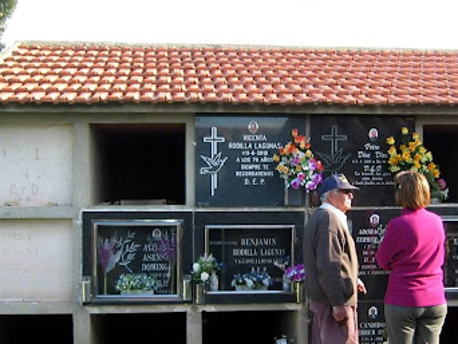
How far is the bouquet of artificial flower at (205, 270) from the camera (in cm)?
694.5
